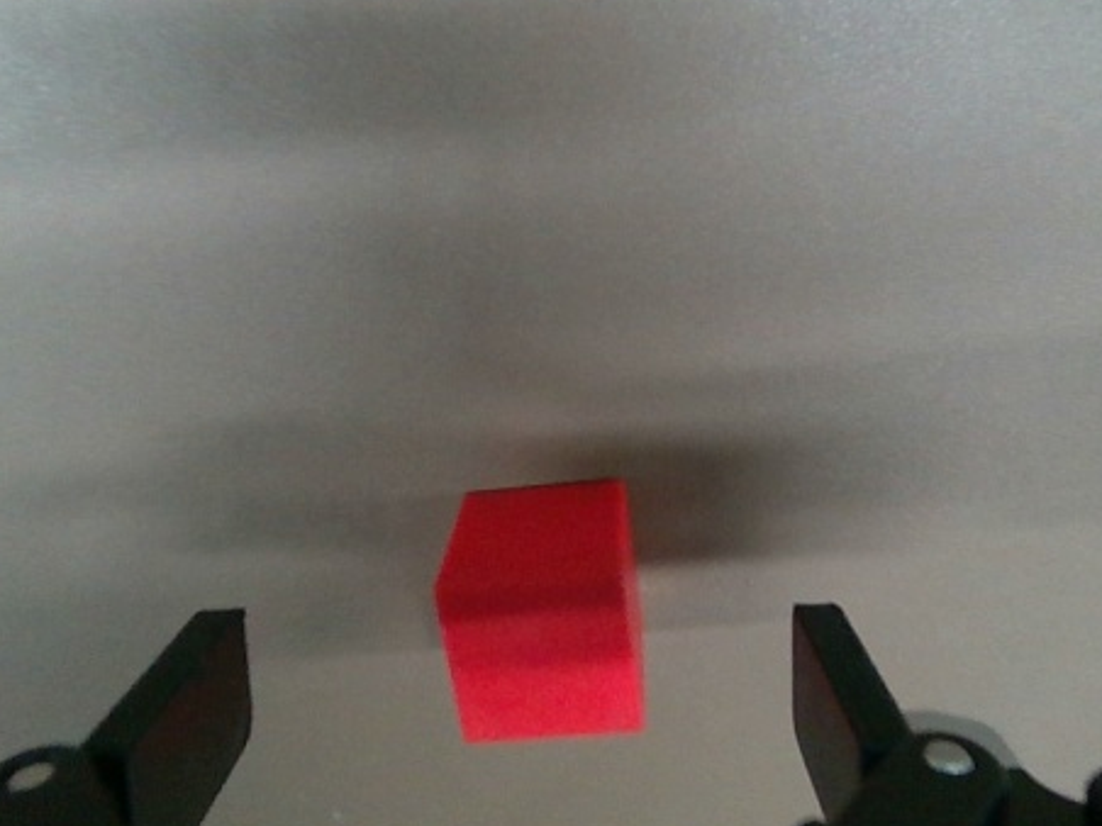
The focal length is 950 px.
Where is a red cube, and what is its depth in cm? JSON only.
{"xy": [537, 581], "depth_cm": 17.5}
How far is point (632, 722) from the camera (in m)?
0.180
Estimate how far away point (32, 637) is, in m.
0.220
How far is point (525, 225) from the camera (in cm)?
18.8
